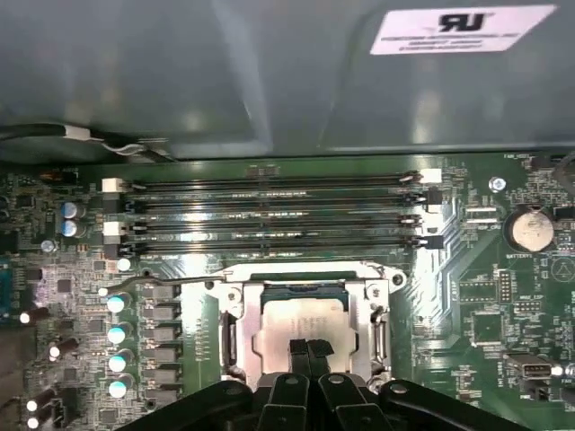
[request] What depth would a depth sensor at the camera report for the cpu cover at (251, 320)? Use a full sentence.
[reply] Seen from the camera, the cpu cover at (251, 320) lies at a depth of 6.8 inches.
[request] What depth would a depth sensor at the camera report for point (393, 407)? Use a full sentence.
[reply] Seen from the camera, point (393, 407) lies at a depth of 4.1 inches.
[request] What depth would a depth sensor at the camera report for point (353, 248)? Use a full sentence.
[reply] Seen from the camera, point (353, 248) lies at a depth of 7.0 inches.
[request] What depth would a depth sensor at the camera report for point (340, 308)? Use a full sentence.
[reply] Seen from the camera, point (340, 308) lies at a depth of 6.7 inches.
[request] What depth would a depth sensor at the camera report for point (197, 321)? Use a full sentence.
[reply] Seen from the camera, point (197, 321) lies at a depth of 7.1 inches.
